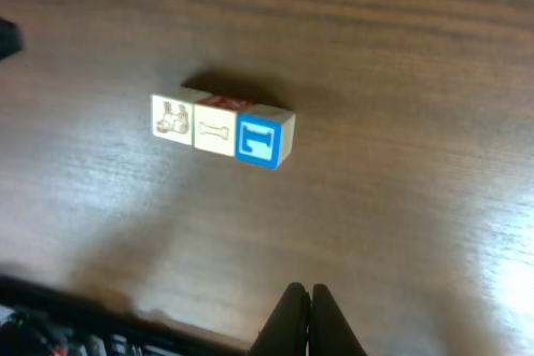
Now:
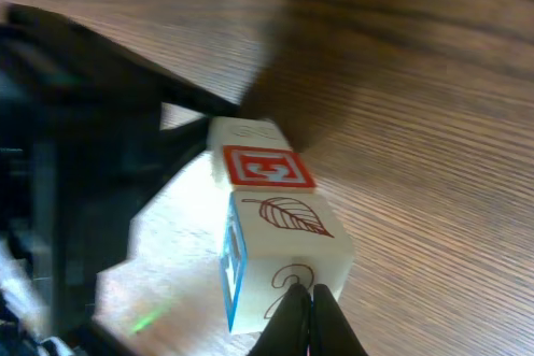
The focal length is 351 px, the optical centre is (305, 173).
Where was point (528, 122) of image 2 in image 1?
[271, 34]
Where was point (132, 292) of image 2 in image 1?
[61, 236]
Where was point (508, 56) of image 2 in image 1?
[253, 1]
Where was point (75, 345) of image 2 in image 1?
[14, 305]
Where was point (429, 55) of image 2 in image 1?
[217, 5]
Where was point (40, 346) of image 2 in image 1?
out of view
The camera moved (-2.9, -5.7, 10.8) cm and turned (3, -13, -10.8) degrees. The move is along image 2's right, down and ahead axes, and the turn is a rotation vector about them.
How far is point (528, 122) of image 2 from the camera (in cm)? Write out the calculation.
Match in image 1: (271, 34)
Lens distortion: small
Corrected for the turn = (271, 34) rotated by (-3, 13, 10.8) degrees = (375, 57)
Shift in x = 375 - 528 = -153 px
Pixels from centre = 375 - 305 = 70 px
Depth = (focal length × move right - pixels from centre × move ahead) / shift = (351 × (-2.9) - 70 × 10.8) / (-153) = (-1017.9 - 756) / (-153) = -1773.9 / (-153) = 11.6 cm
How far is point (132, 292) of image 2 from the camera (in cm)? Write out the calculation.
Match in image 1: (61, 236)
Lens distortion: small
Corrected for the turn = (61, 236) rotated by (-3, 13, 10.8) degrees = (155, 212)
Shift in y = 212 - 292 = -80 px
Pixels from centre = 212 - 173 = 39 px
Depth = (focal length × move down - pixels from centre × move ahead) / shift = (351 × (-5.7) - 39 × 10.8) / (-80) = (-2000.7 - 421.2) / (-80) = -2421.9 / (-80) = 30.3 cm
